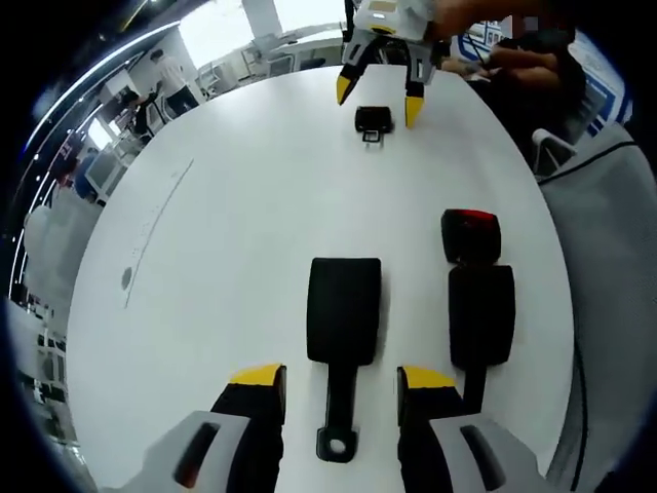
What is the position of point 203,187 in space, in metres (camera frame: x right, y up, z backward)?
(-0.198, 0.108, -0.264)

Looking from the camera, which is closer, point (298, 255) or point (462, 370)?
point (462, 370)

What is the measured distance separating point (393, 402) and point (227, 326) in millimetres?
156

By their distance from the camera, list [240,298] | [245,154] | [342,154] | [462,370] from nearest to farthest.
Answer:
[462,370] < [240,298] < [342,154] < [245,154]

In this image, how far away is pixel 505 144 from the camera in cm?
22.9

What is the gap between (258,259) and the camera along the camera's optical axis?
199 millimetres

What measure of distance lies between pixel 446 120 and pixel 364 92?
0.165m

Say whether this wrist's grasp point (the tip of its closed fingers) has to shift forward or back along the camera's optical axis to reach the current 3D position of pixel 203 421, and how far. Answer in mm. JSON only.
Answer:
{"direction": "back", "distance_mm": 67}

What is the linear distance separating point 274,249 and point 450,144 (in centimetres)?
25.9

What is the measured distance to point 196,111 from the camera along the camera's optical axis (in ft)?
1.555

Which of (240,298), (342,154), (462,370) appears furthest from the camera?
(342,154)

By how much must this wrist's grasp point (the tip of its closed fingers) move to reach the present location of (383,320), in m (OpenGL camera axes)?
(0.032, 0.011, -0.046)

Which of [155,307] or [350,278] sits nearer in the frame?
[350,278]

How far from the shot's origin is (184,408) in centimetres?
14.3

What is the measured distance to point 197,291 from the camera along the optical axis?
0.195m

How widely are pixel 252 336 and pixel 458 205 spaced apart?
0.233 m

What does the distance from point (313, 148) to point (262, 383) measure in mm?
267

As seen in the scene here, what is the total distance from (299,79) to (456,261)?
22.02 inches

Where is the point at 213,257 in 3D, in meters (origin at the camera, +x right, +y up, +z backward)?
(-0.135, 0.003, -0.209)

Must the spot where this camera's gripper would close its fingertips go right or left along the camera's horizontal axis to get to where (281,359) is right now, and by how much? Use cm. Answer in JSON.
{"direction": "left", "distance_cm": 4.8}

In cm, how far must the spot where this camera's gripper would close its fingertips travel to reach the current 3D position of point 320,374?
4.9

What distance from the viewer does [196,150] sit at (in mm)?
326

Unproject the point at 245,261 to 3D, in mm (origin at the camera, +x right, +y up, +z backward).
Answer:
(-90, -1, -200)

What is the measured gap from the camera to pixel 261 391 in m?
0.074

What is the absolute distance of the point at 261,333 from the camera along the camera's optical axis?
6.68 inches

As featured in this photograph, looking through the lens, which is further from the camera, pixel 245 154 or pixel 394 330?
pixel 245 154

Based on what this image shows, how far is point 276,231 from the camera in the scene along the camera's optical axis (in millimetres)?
209
